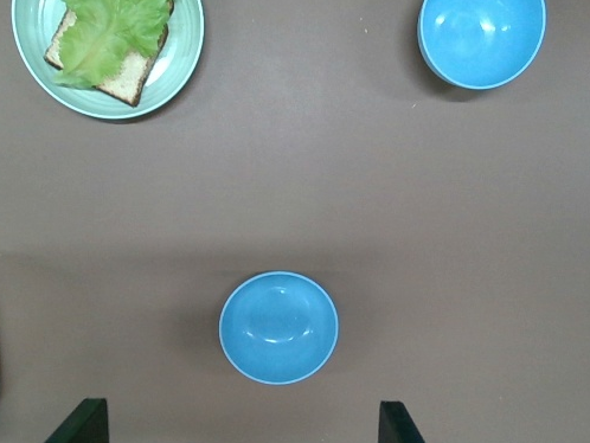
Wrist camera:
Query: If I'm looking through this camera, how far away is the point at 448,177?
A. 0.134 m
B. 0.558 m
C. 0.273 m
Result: B
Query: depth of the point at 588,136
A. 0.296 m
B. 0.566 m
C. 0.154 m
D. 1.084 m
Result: B
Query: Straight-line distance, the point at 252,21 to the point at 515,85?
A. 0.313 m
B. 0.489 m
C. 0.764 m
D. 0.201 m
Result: A
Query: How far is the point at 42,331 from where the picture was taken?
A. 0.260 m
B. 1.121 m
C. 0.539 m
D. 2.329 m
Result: C
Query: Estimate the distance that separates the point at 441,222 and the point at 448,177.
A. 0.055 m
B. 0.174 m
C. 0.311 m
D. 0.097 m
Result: A
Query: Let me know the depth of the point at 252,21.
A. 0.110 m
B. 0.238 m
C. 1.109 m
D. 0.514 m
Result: D
